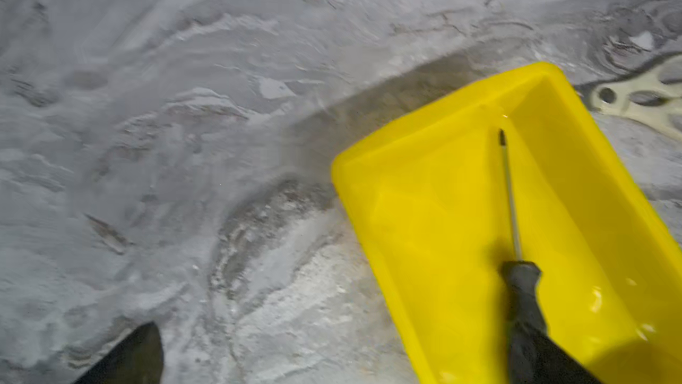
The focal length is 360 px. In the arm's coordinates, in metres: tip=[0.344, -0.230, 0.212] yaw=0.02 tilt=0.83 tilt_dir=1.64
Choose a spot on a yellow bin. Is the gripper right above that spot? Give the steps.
Yellow bin: pixel (633, 315)
Where the gripper would land: (350, 313)
Offset right in the picture ≈ 0.211 m
Offset up in the picture ≈ -0.002 m
Picture right, in the arm's axes = (cos(yaw), sin(yaw)) = (cos(0.02), sin(0.02)) = (1.000, 0.020)
Picture up, in the arm's axes = (-sin(yaw), cos(yaw)) = (-0.020, 1.000)
Move = offset right · picture right + offset up · picture up = 0.211 · (1.000, 0.020) + (-0.002) · (-0.020, 1.000) = (0.211, 0.002) m
Target = tip + move = (0.344, -0.230) + (0.211, 0.002) = (0.555, -0.228) m
Length of the move = √(0.211² + 0.002²) = 0.211 m
Lined up (within 0.02 m)? 0.211 ≥ 0.02, so no
